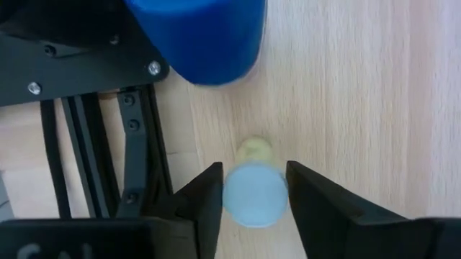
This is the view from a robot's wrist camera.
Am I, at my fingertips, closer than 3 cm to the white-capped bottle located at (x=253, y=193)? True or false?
True.
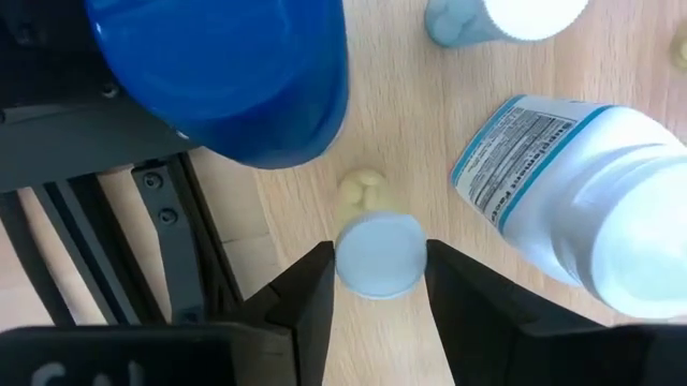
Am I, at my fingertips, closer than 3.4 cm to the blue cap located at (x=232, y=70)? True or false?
False.
